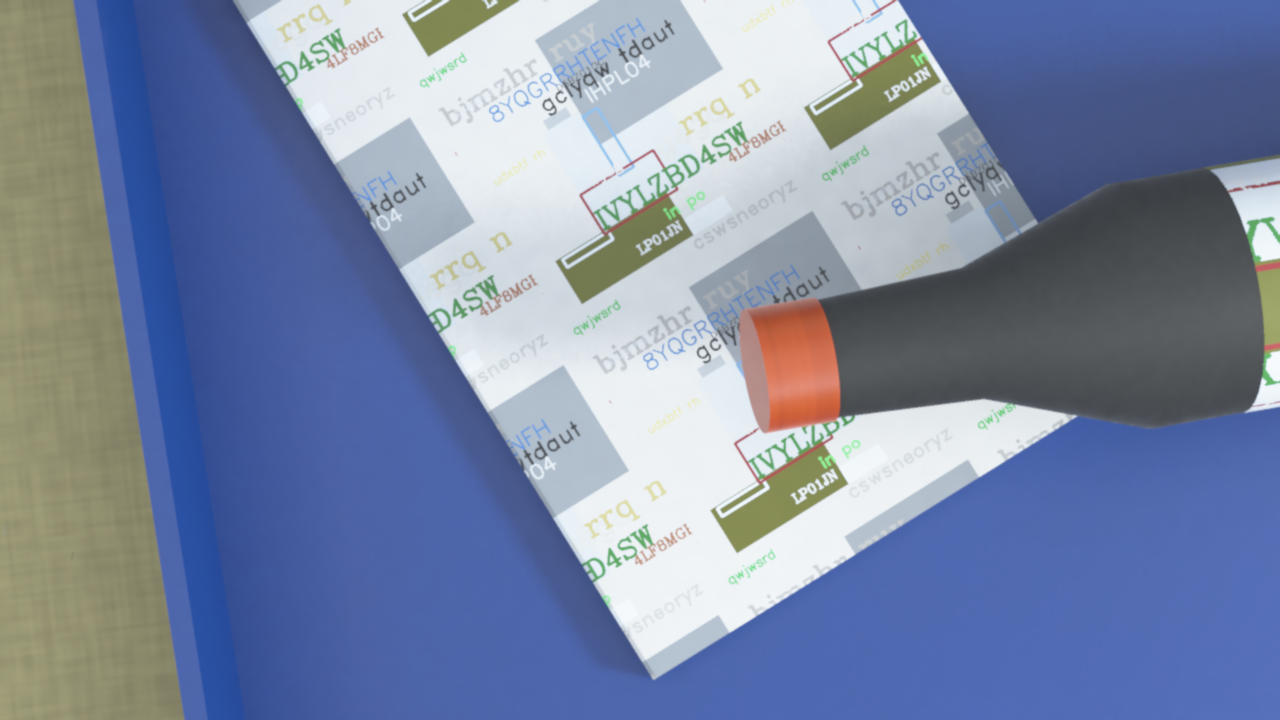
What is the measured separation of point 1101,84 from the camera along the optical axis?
90.8 centimetres

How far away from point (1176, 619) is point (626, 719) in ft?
0.465

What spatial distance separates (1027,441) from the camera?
890 millimetres

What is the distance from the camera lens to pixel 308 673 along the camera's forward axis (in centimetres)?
90.0

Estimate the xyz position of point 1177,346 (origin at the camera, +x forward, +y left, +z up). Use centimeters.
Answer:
(82.8, -12.5, 0.3)

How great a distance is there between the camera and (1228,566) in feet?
2.955

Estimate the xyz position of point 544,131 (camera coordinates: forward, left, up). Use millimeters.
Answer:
(895, 24, 58)

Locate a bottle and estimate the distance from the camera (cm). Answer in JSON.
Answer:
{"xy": [1056, 316], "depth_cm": 83.1}

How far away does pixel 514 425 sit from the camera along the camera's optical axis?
35.08 inches

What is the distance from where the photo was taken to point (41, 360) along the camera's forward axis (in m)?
0.908

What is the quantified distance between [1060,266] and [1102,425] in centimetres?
8.1

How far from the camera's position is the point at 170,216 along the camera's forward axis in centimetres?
90.7

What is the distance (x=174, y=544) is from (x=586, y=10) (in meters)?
0.175

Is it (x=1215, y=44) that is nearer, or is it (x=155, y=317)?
(x=155, y=317)

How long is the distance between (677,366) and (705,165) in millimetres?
51

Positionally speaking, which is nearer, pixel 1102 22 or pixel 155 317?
pixel 155 317

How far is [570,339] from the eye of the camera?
35.12 inches
